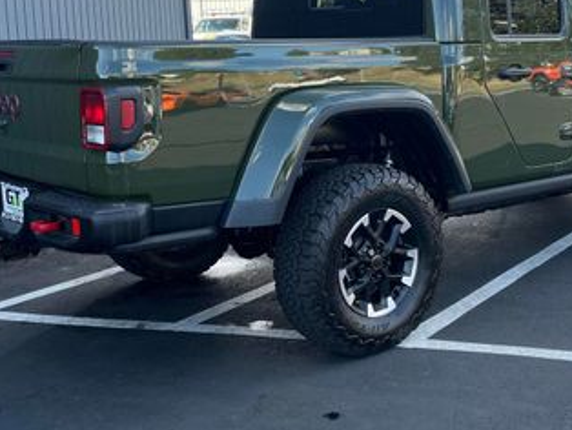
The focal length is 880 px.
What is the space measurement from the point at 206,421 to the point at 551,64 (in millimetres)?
2639

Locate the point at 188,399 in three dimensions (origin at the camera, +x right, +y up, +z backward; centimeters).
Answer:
(-40, -76, -375)

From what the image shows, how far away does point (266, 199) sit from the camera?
11.6ft

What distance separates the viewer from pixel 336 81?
3.78 meters

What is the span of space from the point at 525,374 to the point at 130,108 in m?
2.00

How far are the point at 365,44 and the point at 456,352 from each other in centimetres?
147

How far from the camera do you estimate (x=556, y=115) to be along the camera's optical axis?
472 cm

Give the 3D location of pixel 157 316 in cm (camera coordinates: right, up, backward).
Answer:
(-68, -54, -481)

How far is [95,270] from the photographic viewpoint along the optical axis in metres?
5.73

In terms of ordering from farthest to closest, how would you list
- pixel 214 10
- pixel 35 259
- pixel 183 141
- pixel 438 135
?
pixel 214 10 → pixel 35 259 → pixel 438 135 → pixel 183 141

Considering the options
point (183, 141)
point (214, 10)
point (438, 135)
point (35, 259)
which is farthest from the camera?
point (214, 10)

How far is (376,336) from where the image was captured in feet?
13.0

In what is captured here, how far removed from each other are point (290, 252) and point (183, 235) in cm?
49

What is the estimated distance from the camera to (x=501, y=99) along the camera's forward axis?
14.4ft

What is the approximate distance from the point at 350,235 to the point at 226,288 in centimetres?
153

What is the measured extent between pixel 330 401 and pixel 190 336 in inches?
43.3

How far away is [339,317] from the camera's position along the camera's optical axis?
3798mm

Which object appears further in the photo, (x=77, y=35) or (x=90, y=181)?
(x=77, y=35)

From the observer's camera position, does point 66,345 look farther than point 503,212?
No

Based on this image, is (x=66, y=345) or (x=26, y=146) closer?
(x=26, y=146)

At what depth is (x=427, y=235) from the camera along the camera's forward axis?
13.4 ft

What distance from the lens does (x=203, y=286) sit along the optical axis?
528cm

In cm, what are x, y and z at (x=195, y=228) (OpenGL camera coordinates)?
(-35, -5, -353)
